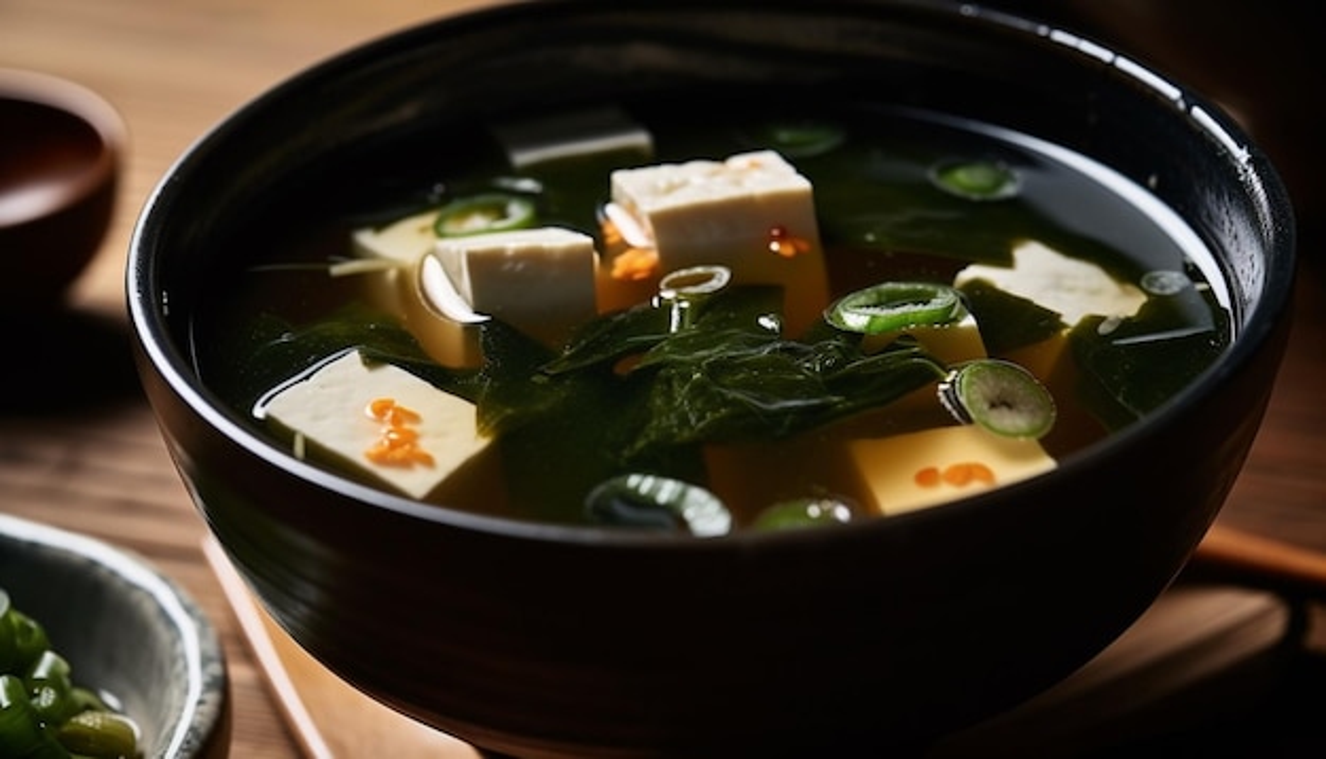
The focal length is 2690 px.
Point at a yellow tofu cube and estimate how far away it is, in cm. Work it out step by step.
Pixel: (943, 465)
Edges: (861, 473), (1049, 456)
Apparent size = sqrt((1049 - 861)**2 + (473 - 456)**2) = 189 px
True size ~ 1.8 cm
Distance = focal length * true size / apparent size = 2690 * 1.8 / 189 = 25.6 cm
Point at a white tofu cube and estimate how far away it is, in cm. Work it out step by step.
Pixel: (363, 433)
Edges: (280, 391), (479, 450)
Apparent size = sqrt((479 - 280)**2 + (450 - 391)**2) = 208 px
True size ~ 2.0 cm
Distance = focal length * true size / apparent size = 2690 * 2.0 / 208 = 25.9 cm
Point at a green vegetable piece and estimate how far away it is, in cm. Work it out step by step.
Pixel: (659, 505)
Edges: (589, 495), (731, 516)
Apparent size = sqrt((731 - 589)**2 + (516 - 495)**2) = 144 px
True size ~ 1.3 cm
Distance = focal length * true size / apparent size = 2690 * 1.3 / 144 = 24.3 cm
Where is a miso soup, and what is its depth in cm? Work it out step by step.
Pixel: (710, 312)
Edges: (193, 338), (1227, 304)
Apparent size = sqrt((1227 - 193)**2 + (338 - 304)**2) = 1035 px
True size ~ 11.0 cm
Distance = focal length * true size / apparent size = 2690 * 11.0 / 1035 = 28.6 cm
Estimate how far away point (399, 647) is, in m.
0.23
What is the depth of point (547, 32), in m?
0.32
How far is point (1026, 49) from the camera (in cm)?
30.8
